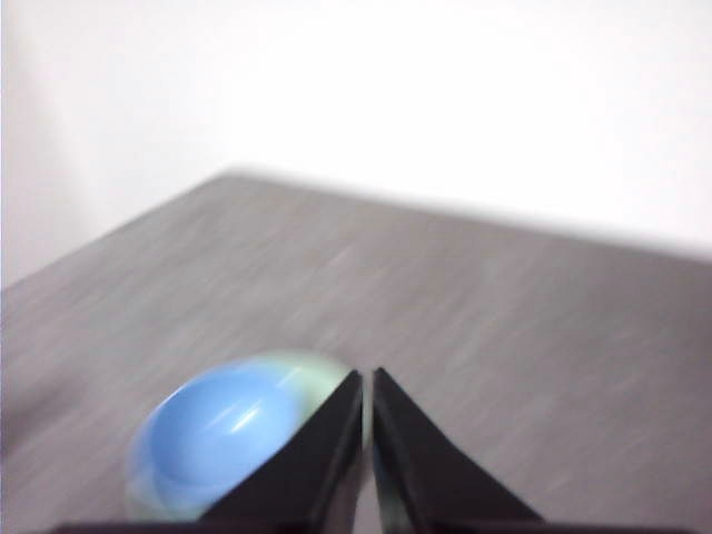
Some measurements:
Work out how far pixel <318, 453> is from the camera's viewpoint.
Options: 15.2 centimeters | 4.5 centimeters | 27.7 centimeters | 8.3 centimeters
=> 8.3 centimeters
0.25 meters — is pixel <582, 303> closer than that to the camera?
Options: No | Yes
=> No
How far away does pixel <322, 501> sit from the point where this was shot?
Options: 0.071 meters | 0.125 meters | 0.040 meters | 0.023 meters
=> 0.071 meters
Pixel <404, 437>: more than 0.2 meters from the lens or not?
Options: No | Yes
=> No
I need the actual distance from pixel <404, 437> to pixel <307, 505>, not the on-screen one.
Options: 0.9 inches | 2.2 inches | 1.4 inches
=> 0.9 inches
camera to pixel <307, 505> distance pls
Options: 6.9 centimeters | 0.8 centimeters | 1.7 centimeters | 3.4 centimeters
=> 6.9 centimeters
